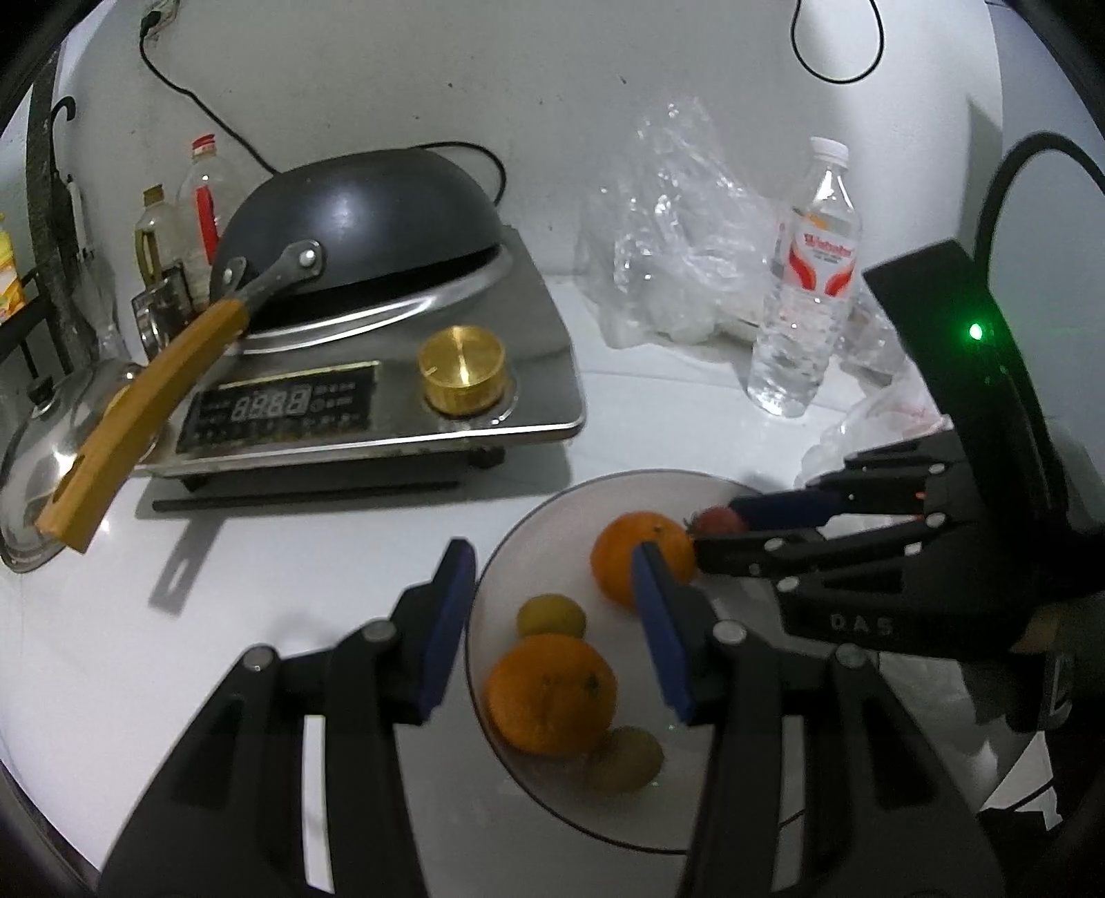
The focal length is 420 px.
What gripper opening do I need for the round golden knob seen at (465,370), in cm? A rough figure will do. It measures about 4 cm.
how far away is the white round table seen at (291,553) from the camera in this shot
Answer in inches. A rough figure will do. It's about 8 in away.
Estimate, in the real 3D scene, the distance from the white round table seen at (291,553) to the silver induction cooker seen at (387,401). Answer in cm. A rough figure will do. My estimate is 11 cm.
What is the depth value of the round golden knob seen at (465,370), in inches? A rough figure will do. The round golden knob seen at (465,370) sits about 7 in away.
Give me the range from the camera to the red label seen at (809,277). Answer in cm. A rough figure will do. The depth is 24 cm.
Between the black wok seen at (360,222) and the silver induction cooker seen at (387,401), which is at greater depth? The black wok is further.
